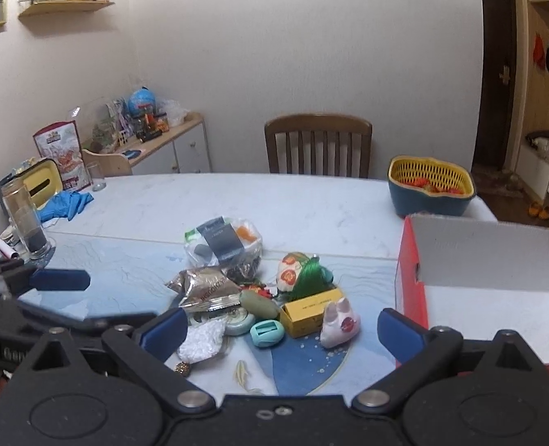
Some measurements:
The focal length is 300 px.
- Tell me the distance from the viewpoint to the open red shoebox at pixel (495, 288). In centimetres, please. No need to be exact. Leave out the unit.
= 36
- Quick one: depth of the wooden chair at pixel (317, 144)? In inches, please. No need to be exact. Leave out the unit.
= 52
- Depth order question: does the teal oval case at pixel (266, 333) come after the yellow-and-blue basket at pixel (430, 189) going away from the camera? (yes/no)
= no
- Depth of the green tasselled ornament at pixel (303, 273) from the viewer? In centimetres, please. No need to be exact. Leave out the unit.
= 38
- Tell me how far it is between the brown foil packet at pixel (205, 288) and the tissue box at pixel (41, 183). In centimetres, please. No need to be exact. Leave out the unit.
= 73
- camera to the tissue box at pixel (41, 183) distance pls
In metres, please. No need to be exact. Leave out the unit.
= 0.71
